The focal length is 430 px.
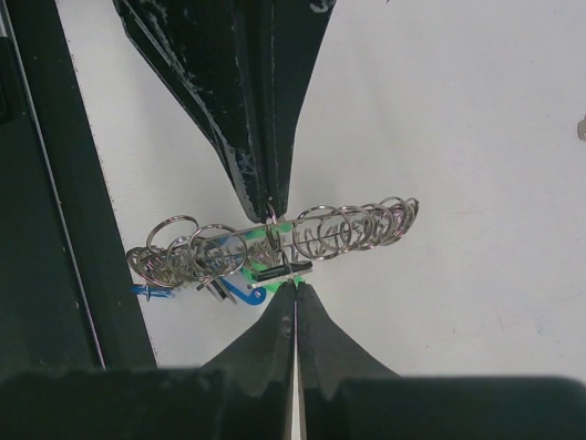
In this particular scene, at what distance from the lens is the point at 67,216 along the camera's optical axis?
313mm

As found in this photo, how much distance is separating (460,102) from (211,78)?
0.333 m

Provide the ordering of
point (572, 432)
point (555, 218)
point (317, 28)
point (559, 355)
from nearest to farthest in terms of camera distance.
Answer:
1. point (572, 432)
2. point (317, 28)
3. point (559, 355)
4. point (555, 218)

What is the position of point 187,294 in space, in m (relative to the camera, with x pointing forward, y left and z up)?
(0.314, 0.077, -0.054)

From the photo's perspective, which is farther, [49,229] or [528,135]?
[528,135]

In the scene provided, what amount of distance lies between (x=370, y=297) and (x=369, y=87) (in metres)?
0.177

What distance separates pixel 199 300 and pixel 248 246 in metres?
0.161

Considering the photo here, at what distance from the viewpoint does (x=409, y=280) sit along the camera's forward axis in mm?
343

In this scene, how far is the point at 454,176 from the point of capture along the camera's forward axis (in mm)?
369

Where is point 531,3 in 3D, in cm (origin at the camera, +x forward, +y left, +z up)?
(41.9, -22.9, 20.7)

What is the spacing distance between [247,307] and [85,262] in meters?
0.120

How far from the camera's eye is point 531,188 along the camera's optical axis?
380mm

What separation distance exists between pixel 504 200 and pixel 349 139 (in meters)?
0.147

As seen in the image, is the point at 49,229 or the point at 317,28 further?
the point at 49,229

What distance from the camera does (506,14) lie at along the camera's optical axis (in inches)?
16.19

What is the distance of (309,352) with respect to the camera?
3.40 inches

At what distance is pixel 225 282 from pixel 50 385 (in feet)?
0.948

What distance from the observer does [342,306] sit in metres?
0.330

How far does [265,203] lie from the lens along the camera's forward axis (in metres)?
0.148

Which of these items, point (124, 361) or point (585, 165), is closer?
point (124, 361)

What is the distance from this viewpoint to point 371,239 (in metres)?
0.192

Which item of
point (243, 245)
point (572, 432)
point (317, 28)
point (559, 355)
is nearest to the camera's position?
point (572, 432)

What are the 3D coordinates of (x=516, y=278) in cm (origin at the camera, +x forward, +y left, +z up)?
(36.0, -19.0, -5.0)
